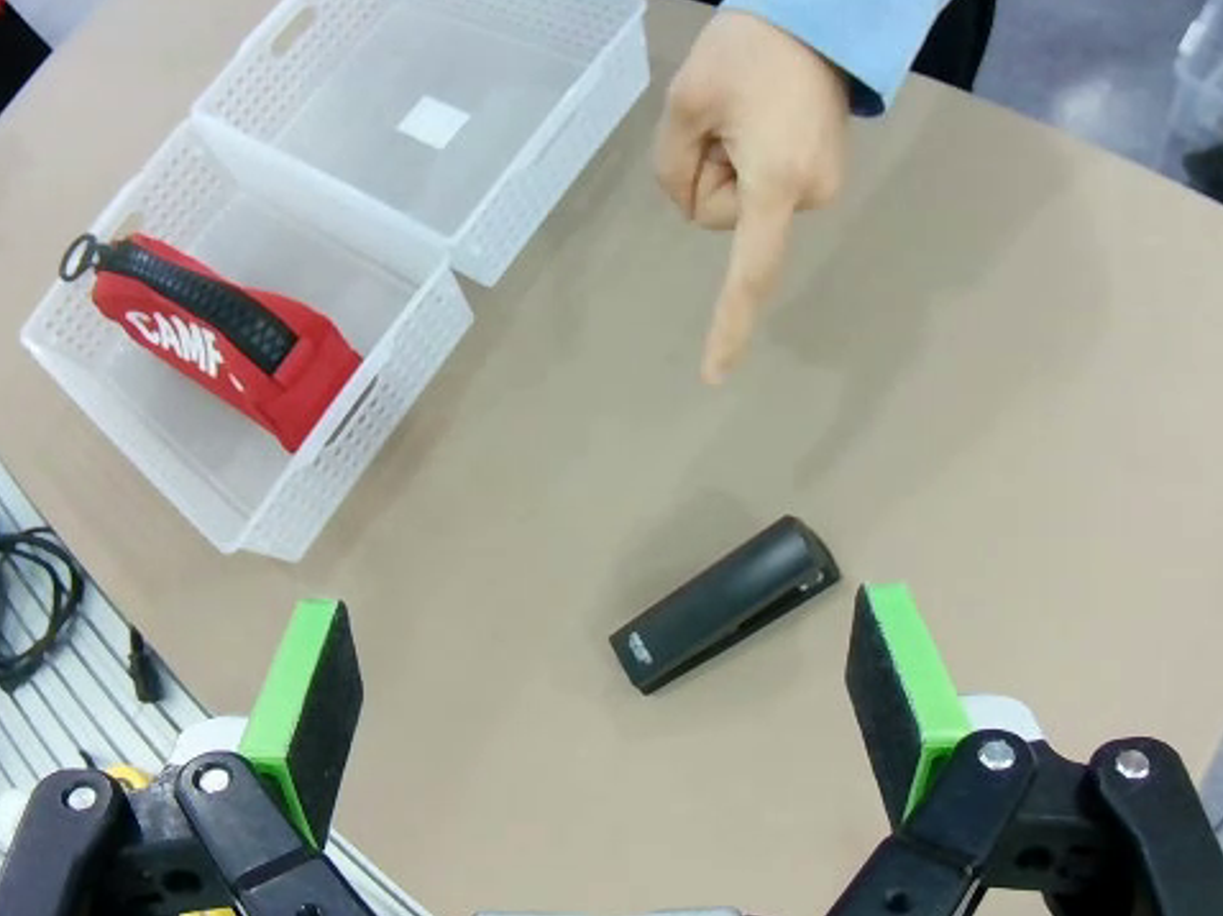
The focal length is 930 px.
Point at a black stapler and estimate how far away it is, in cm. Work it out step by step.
Pixel: (722, 602)
Endpoints: (622, 669), (822, 542)
Size in the image = √((822 − 622)² + (669 − 542)²) = 237 px
True size ≈ 11.6 cm
Depth = focal length × true size / size in the image = 930 × 11.6 / 237 = 45.5 cm
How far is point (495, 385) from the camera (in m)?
0.566
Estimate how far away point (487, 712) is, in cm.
48.1
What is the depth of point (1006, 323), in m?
0.498
